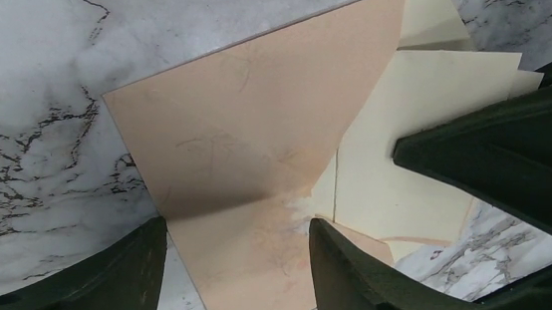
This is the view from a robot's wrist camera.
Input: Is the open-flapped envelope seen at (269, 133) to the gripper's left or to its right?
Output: right
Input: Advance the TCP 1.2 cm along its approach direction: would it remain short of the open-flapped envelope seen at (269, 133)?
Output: yes
